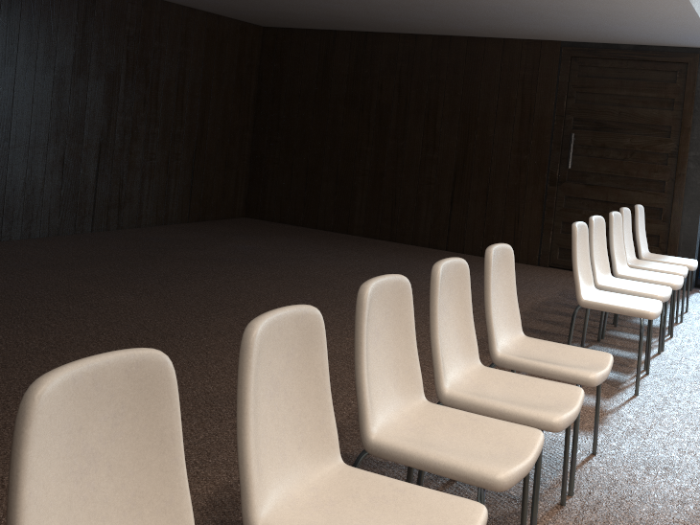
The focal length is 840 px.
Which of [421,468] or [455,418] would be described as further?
[455,418]

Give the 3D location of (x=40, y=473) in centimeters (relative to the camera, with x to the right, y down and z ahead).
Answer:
(-51, 35, 149)

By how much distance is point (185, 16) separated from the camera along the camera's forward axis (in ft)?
30.1

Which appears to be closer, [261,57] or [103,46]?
[103,46]

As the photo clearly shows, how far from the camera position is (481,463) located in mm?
2394

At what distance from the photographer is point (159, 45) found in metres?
8.90

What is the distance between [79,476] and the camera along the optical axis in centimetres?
160

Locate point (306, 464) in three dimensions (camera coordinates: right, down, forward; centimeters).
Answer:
(-11, 50, 221)

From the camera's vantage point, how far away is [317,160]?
1030 centimetres

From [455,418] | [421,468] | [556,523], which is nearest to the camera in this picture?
[421,468]

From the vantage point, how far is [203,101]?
972 centimetres

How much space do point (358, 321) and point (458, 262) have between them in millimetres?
832

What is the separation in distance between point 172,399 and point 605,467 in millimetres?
2523

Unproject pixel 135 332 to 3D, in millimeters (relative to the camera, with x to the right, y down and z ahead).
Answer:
(-1261, 404, 5125)

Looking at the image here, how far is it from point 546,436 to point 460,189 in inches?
224

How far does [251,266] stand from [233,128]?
329 centimetres

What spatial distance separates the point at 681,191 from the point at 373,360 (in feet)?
21.9

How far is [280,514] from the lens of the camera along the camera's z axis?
6.60 ft

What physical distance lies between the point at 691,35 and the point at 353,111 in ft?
13.3

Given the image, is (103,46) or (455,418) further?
(103,46)

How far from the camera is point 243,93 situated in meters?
10.4

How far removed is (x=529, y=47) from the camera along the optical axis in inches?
351

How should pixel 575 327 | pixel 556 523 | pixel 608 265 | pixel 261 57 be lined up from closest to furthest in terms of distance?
1. pixel 556 523
2. pixel 608 265
3. pixel 575 327
4. pixel 261 57
